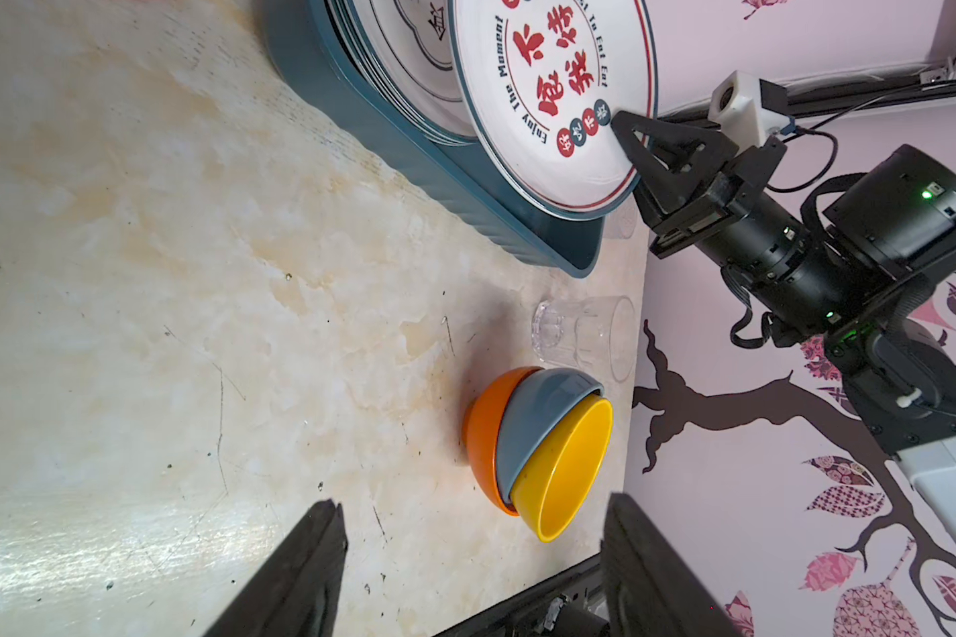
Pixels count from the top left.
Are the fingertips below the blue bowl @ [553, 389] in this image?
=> Yes.
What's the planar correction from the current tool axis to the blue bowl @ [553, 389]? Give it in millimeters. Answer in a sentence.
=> The alignment correction needed for the blue bowl @ [553, 389] in the end effector's frame is 69 mm right and 143 mm down.
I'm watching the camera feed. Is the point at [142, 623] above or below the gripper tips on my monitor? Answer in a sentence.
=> The point at [142, 623] appears below the gripper tips in the image.
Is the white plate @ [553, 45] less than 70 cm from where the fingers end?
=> Yes.
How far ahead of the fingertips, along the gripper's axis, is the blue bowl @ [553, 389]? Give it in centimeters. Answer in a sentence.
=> The axial distance from the jaws to the blue bowl @ [553, 389] is 20.6 cm.
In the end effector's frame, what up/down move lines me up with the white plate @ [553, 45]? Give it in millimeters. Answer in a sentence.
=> The up/down offset of the white plate @ [553, 45] from the tool axis, in gripper coordinates, is 78 mm up.
